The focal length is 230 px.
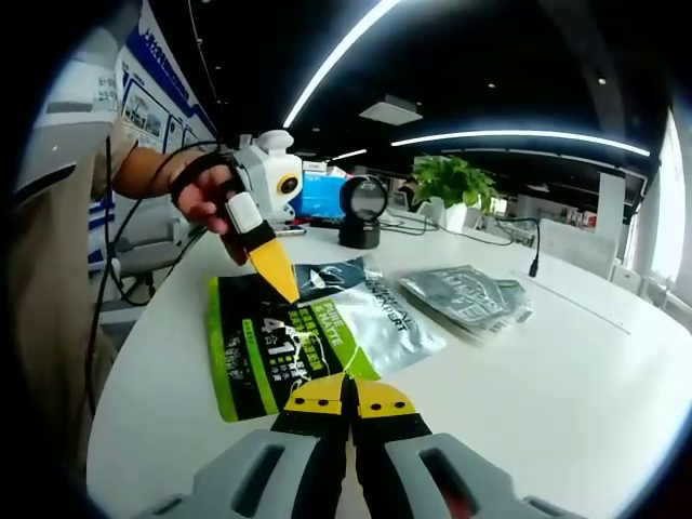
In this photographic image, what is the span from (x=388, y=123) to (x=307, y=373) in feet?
16.802

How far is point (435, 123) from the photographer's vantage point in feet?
12.503

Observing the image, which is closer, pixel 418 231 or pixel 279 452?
pixel 279 452

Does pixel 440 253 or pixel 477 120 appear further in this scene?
pixel 477 120

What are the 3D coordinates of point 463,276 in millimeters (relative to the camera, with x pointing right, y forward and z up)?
(133, 271, -12)

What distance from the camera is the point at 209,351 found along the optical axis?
0.127m

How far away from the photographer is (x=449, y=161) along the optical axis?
788 mm

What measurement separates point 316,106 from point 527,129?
4.092 m

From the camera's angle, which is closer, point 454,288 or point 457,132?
point 454,288

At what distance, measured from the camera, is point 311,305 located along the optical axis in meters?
0.168

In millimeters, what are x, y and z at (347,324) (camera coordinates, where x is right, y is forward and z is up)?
(-8, 159, -41)

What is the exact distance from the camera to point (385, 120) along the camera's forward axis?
3948 mm

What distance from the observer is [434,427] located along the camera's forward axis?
9.4 centimetres

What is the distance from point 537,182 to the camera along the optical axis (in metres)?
3.701

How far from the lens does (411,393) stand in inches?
4.69

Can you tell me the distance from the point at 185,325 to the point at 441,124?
5.002 metres

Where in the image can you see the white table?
(562, 368)

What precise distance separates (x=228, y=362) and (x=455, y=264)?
38.6 cm
